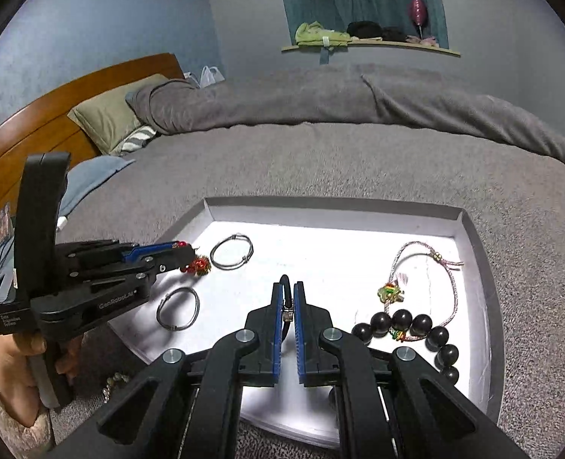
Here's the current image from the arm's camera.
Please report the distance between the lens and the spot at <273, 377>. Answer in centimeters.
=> 5.9 cm.
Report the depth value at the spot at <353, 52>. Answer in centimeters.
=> 152.1 cm.
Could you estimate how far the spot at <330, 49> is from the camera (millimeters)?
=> 1544 mm.
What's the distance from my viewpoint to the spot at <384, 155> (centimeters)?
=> 35.7 cm.
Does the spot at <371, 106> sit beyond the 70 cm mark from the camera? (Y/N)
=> N.
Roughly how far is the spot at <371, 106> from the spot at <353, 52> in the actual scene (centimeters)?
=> 164.9 cm.
